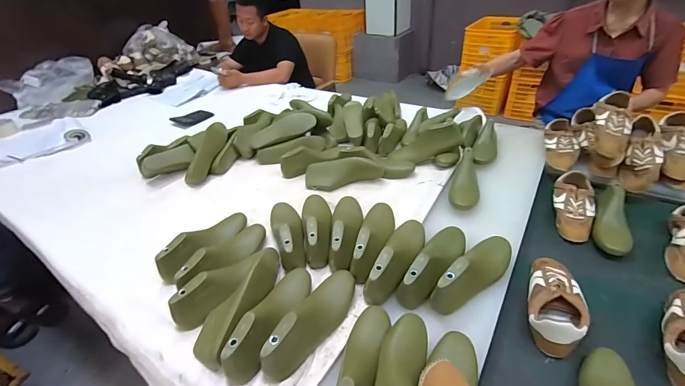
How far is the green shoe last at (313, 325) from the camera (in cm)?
62.1
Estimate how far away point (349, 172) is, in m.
0.987
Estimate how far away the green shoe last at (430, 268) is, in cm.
70.9
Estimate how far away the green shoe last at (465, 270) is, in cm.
67.8
